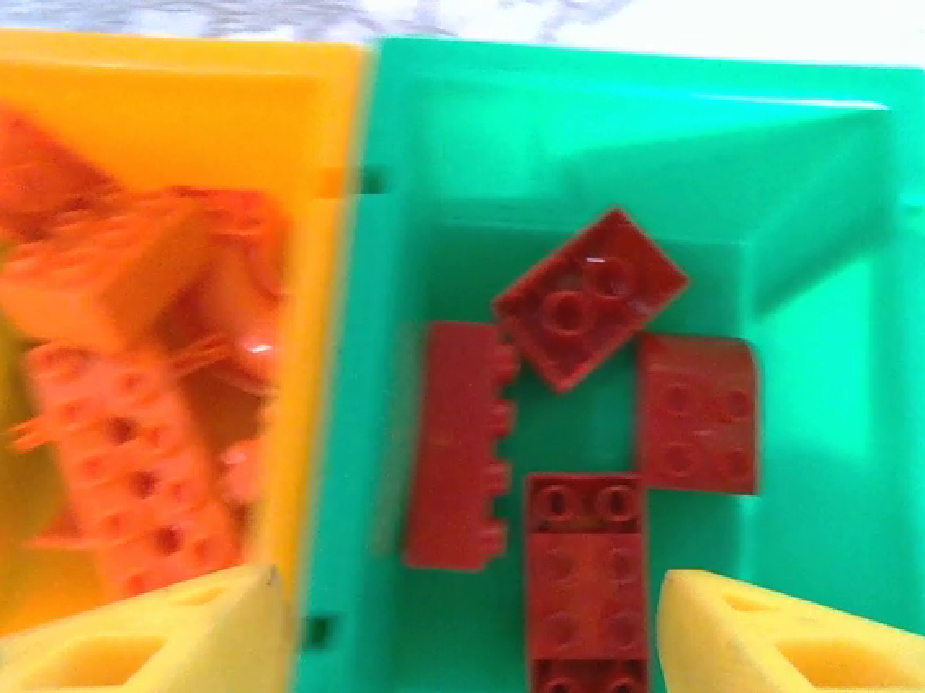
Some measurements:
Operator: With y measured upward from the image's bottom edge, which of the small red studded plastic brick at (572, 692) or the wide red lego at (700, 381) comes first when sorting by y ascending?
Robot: the small red studded plastic brick
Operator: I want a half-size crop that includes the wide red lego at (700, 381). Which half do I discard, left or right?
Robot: left
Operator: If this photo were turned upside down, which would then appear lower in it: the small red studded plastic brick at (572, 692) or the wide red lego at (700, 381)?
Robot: the wide red lego
